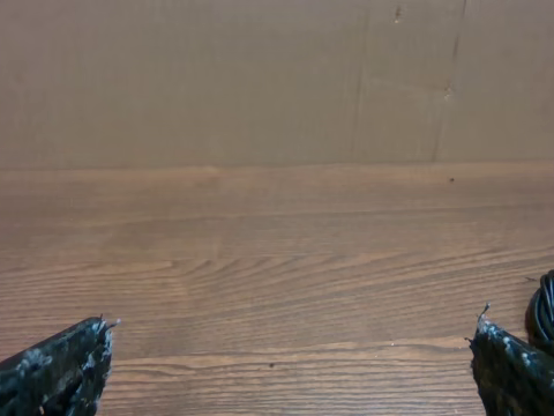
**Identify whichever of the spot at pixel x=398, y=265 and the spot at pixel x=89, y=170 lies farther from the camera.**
The spot at pixel x=89, y=170

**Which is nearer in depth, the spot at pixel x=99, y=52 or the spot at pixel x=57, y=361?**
The spot at pixel x=57, y=361

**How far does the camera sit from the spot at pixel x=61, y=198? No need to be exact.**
Around 52 cm

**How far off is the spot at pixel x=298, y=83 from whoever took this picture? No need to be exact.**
Around 57 cm

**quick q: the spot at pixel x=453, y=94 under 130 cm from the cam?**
Yes

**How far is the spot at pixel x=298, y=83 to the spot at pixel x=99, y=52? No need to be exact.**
Around 28 cm

